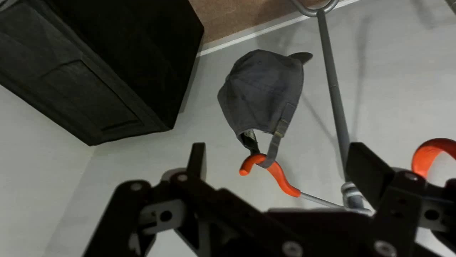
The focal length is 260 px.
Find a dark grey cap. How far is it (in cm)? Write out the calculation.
Pixel: (258, 95)
Edges: (223, 84), (293, 113)
Apparent span = √((293 − 223)² + (113 − 84)²) = 76 px
Real span ≈ 12.7 cm
Distance = focal length × real span ÷ apparent span = 260 × 12.7 ÷ 76 = 43.4 cm
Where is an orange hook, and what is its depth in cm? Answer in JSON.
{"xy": [255, 159], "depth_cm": 40.4}
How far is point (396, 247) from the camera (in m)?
0.071
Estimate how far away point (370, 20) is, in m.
1.073
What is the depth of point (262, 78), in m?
0.424
